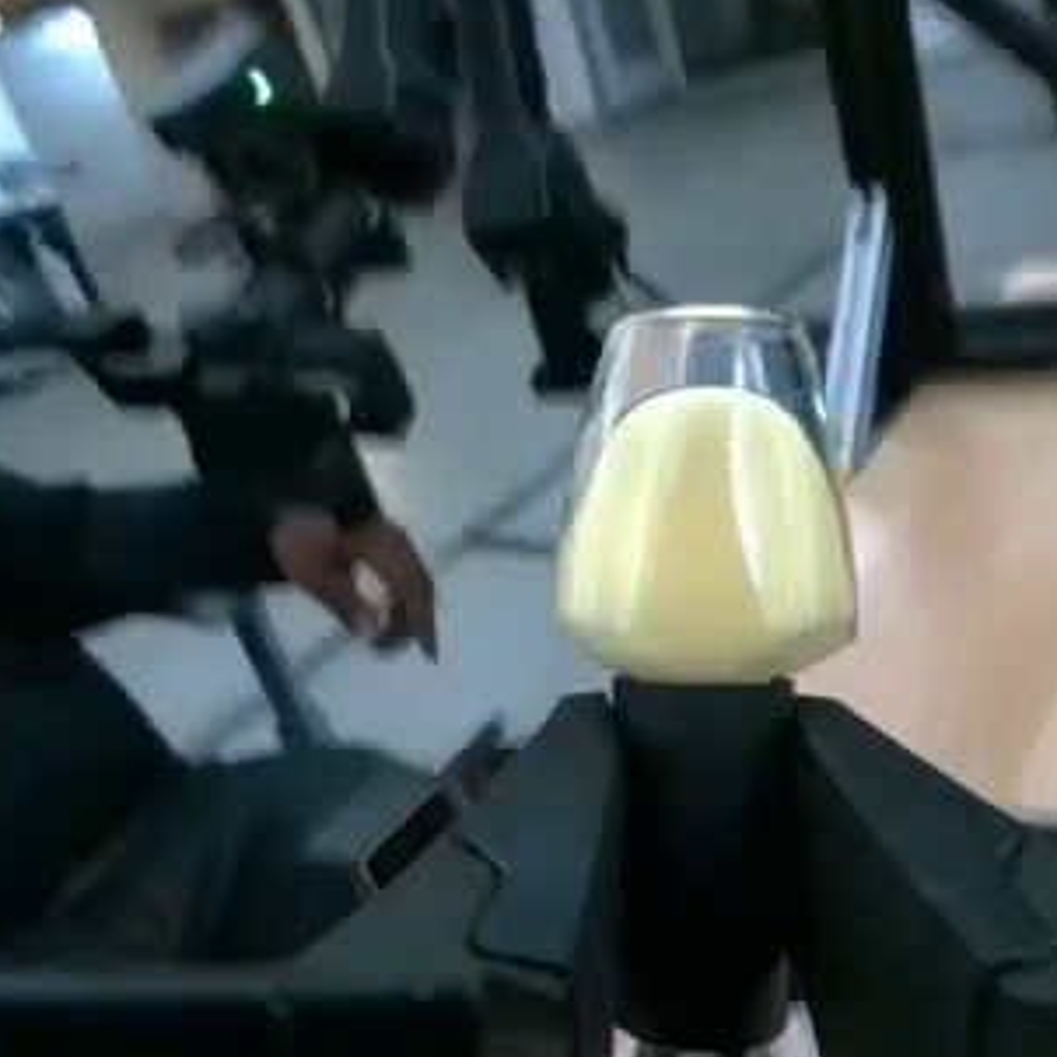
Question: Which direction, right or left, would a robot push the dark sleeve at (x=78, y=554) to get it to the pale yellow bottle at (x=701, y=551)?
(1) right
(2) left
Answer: (1) right

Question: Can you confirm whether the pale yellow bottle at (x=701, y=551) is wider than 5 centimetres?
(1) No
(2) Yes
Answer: (1) No

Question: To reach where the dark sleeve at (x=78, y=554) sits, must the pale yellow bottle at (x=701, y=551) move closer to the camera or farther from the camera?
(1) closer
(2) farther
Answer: (2) farther

